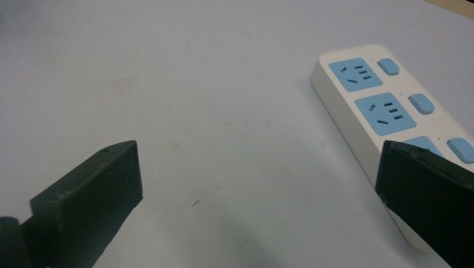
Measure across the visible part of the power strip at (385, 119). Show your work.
Actual size ≈ 7.5 cm
Edge pixels: (348, 142), (428, 94)
Size in the image = √((428 − 348)² + (142 − 94)²) = 93 px
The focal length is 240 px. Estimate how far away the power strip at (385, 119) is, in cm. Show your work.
Distance from the camera = focal length × actual size ÷ size in the image = 240 × 7.5 ÷ 93 = 19.4 cm
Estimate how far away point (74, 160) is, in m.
0.19
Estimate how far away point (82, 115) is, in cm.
21.0
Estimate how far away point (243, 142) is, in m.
0.20
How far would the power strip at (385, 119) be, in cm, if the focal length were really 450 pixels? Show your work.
Distance from the camera = focal length × actual size ÷ size in the image = 450 × 7.5 ÷ 93 = 36.3 cm
